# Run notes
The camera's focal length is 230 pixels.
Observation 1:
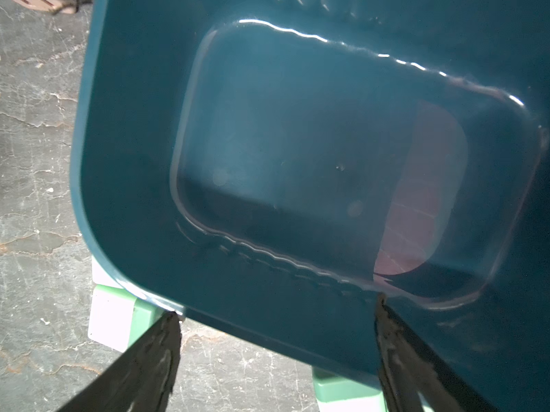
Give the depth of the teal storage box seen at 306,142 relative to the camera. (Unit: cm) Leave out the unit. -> 15.3
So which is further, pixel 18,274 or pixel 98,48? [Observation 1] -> pixel 18,274
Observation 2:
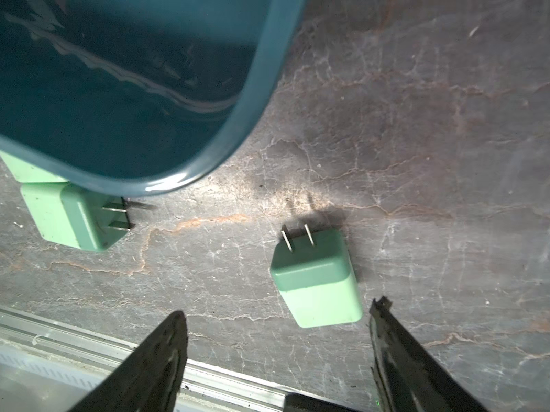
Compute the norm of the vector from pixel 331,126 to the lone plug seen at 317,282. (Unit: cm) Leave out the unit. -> 7.5
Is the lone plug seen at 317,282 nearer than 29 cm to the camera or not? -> yes
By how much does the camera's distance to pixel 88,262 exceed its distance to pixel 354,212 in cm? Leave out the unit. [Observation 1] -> 2.7
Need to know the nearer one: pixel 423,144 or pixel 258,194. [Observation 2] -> pixel 423,144
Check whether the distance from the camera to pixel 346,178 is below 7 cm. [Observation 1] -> no
